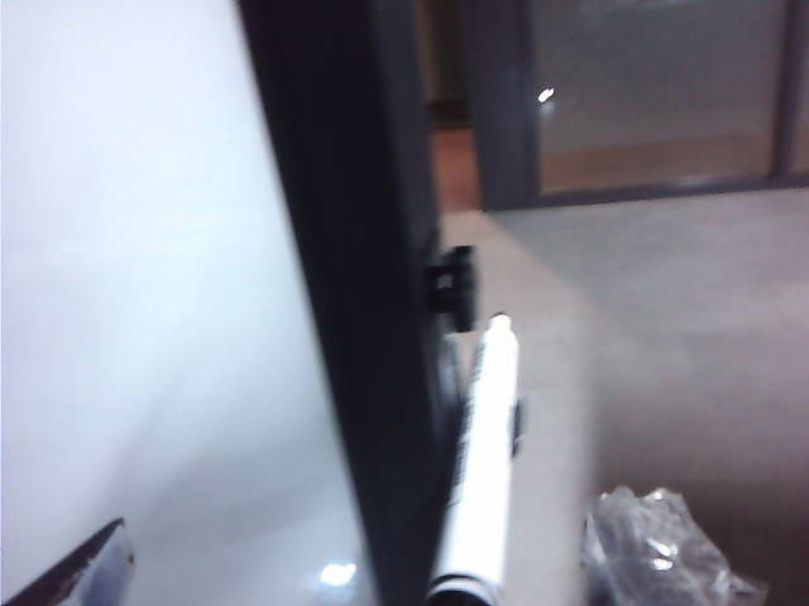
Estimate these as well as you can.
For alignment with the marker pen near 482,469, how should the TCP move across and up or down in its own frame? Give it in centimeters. 3 cm right, 4 cm down
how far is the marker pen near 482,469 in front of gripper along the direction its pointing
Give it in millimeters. Approx. 53 mm
